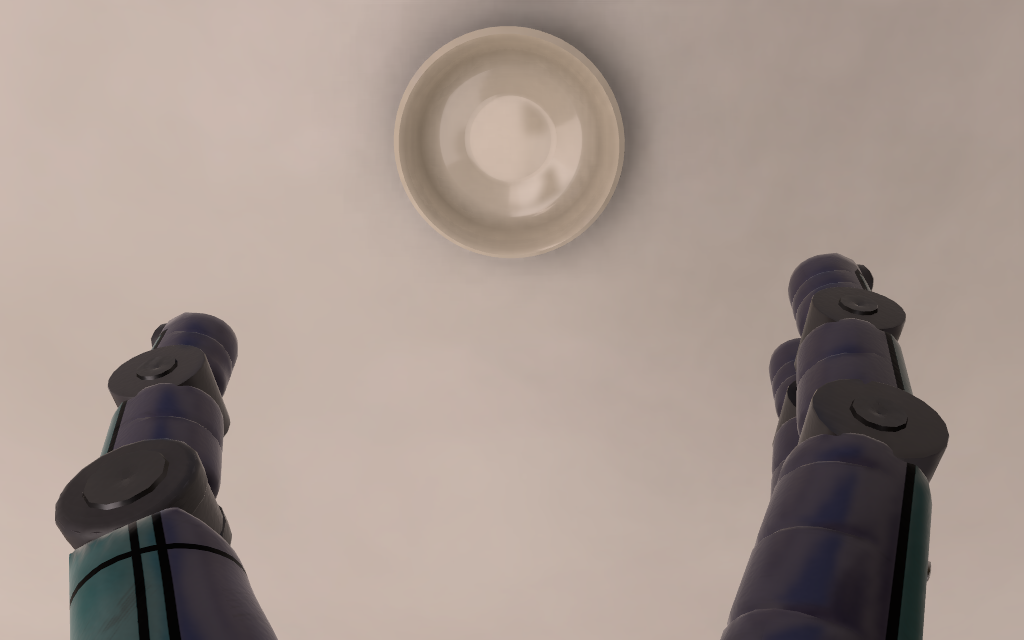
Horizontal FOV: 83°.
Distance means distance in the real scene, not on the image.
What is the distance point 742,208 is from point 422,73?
0.12 m

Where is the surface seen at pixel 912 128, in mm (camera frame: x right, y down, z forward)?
(127, -61, 184)

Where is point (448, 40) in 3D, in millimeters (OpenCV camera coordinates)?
(-19, -85, 176)

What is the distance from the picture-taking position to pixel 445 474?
0.906ft

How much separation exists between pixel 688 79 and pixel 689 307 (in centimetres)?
8.3

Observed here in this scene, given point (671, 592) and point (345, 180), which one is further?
point (671, 592)

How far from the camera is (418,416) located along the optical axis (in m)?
0.26

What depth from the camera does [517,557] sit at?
0.31 meters

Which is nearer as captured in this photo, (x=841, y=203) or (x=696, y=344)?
(x=841, y=203)

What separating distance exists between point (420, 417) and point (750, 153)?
0.551 ft

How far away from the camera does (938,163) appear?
19.0 cm

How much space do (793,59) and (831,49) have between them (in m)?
0.01

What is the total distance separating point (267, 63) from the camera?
0.18 meters

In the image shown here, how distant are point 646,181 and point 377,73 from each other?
0.09m

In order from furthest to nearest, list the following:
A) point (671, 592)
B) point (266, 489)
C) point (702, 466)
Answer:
point (671, 592) > point (266, 489) > point (702, 466)

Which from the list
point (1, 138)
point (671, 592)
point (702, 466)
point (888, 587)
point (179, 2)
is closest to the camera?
point (888, 587)

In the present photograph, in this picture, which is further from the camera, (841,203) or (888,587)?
(841,203)

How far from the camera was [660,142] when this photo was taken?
190 millimetres

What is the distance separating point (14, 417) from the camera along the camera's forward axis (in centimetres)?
26.8

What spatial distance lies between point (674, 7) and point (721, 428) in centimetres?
16.8

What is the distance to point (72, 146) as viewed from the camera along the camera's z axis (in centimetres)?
19.8

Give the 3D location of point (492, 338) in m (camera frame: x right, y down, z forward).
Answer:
(-0.008, 0.007, 0.234)

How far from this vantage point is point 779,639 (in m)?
0.04
